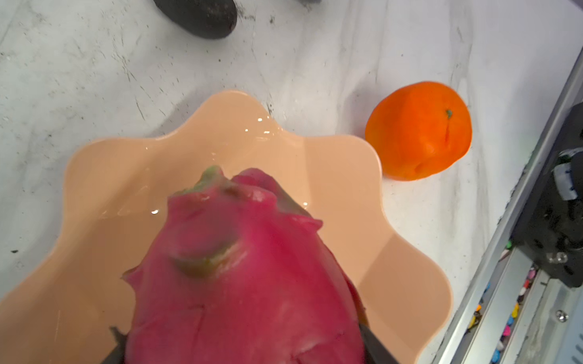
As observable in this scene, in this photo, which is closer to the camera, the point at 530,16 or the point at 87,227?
the point at 87,227

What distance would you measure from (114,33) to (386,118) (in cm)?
25.3

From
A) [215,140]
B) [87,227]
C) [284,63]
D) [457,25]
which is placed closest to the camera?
[87,227]

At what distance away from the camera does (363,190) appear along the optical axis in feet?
0.65

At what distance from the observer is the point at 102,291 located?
15.5 centimetres

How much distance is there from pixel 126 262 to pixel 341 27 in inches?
11.74

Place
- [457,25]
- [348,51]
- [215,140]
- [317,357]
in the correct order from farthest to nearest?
[457,25]
[348,51]
[215,140]
[317,357]

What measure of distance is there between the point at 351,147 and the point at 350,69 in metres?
0.14

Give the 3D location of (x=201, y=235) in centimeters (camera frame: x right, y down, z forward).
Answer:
(-2.7, 1.5, 7.7)

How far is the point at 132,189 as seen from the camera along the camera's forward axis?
0.16 meters

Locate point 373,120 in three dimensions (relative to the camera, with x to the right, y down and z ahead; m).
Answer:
(0.068, -0.049, 0.245)

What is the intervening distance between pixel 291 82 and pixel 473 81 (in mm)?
212

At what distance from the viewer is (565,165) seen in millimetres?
318

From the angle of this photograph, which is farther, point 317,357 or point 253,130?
point 253,130

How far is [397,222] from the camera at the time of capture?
264 millimetres

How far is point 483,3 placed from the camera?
0.37 metres

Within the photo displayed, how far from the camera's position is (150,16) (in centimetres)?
24.5

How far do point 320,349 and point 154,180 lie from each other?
153 mm

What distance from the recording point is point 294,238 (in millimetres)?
84

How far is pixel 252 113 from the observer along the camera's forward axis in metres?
0.18

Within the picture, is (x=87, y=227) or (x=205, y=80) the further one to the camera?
(x=205, y=80)

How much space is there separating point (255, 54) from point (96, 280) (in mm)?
228

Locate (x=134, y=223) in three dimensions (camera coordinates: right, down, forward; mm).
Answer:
(-109, 27, 170)
